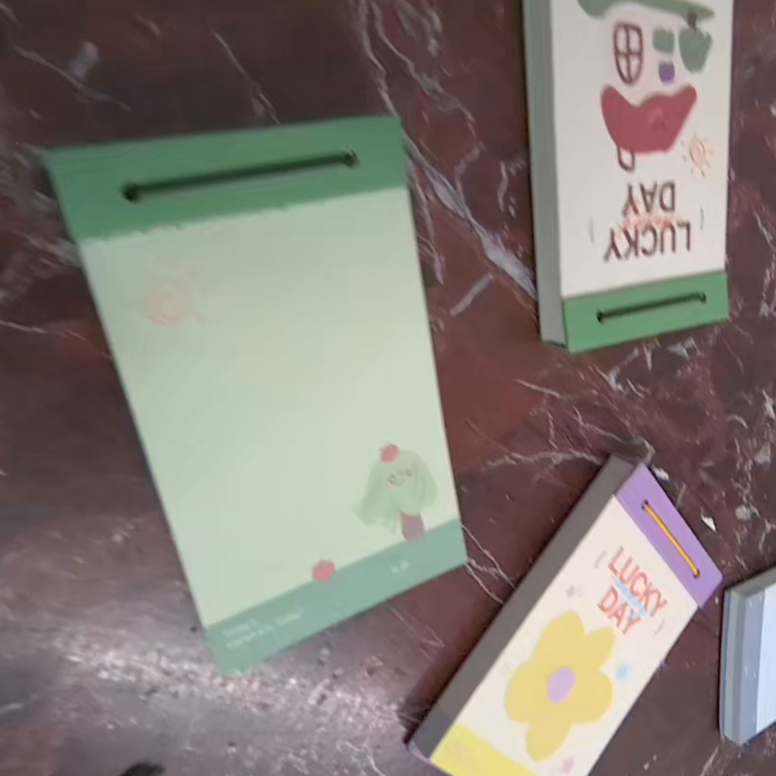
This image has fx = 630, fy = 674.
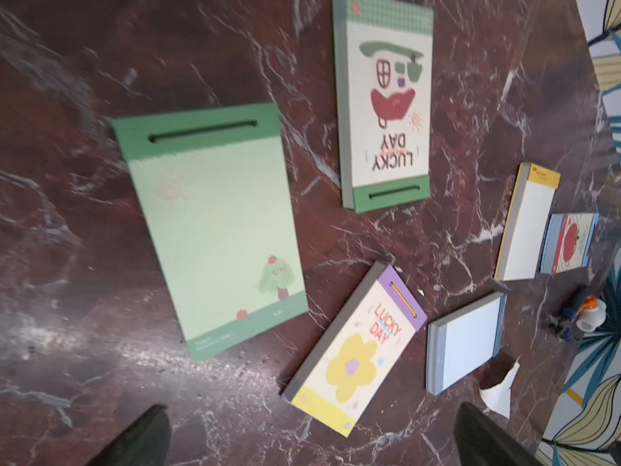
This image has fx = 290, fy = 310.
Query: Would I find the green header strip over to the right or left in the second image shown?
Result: left
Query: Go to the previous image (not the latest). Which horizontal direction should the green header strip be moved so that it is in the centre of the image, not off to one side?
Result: right
